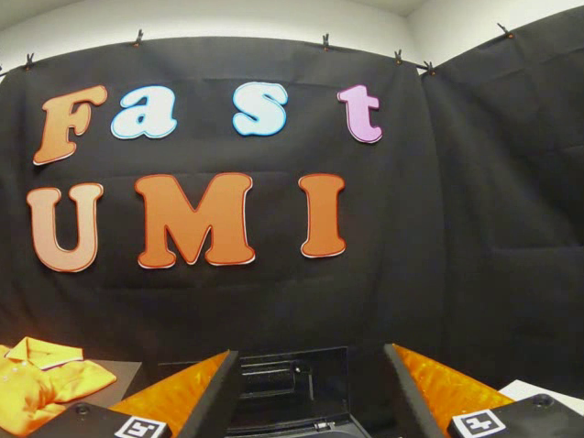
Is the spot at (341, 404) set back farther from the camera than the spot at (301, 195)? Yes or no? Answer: No.
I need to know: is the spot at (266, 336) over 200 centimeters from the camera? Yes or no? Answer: No.
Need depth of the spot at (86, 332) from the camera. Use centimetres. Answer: Approx. 80.9 centimeters.
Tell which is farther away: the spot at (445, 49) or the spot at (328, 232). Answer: The spot at (445, 49).
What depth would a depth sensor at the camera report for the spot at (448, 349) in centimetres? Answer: Approx. 104.3 centimeters.
